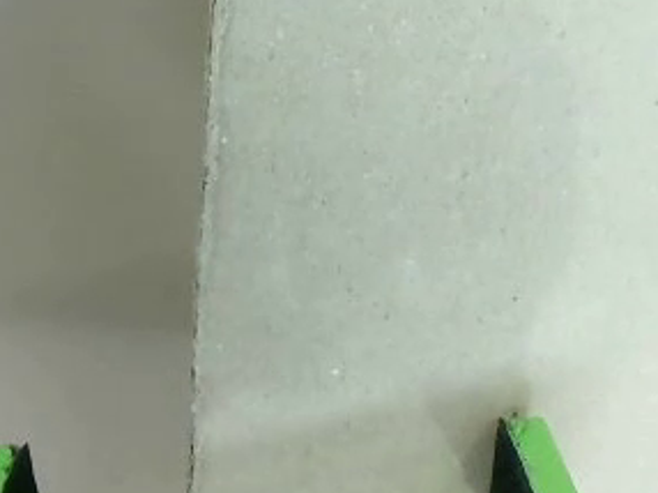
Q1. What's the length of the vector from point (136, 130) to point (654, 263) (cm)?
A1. Best guess: 14.9 centimetres.

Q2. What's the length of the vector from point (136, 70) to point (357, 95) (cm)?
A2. Best guess: 12.8 centimetres.

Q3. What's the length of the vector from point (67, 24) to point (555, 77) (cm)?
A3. Best guess: 14.5 centimetres.

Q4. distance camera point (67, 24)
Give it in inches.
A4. That's 8.5 inches.

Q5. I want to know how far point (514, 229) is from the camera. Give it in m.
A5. About 0.131 metres.

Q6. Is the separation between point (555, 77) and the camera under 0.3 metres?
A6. yes

